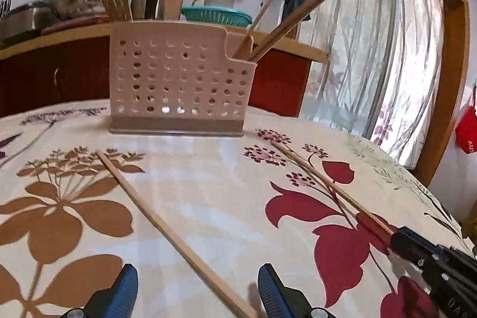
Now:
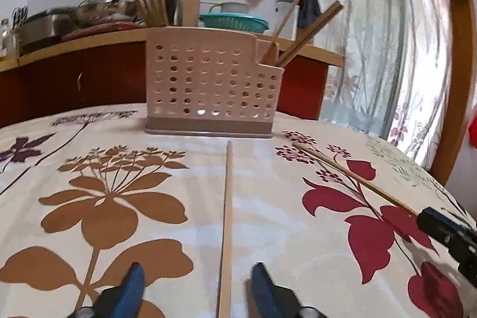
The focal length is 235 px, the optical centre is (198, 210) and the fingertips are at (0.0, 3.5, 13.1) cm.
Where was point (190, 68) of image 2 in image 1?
[154, 64]
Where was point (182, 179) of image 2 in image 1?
[135, 185]
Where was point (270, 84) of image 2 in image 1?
[240, 80]
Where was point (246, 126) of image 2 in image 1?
[214, 124]
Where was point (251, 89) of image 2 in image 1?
[219, 85]
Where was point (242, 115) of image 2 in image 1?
[210, 113]
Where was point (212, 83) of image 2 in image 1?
[178, 79]
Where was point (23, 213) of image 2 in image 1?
out of view
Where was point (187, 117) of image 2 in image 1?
[151, 115]
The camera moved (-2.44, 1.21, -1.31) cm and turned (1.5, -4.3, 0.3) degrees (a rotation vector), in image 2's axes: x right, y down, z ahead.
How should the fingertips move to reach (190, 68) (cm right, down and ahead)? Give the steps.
Match in image 1: (154, 64)
Lens distortion: too large to triangulate
Estimated depth ~ 25.1 cm
Right of the camera ~ -1.0 cm
Down from the camera ~ -17.3 cm
From the fingertips = (right, down, depth) - fingertips = (-1.0, -17.3, 25.1) - (0.0, 3.5, 13.1) = (-1.0, -20.8, 12.0) cm
Between the fingers? no
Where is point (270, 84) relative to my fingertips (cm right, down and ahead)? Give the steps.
Match in image 1: (240, 80)
Lens distortion: too large to triangulate
Estimated depth ~ 27.1 cm
Right of the camera ~ 9.6 cm
Down from the camera ~ -16.7 cm
From the fingertips = (right, down, depth) - fingertips = (9.6, -16.7, 27.1) - (0.0, 3.5, 13.1) = (9.6, -20.2, 14.0) cm
Between the fingers? no
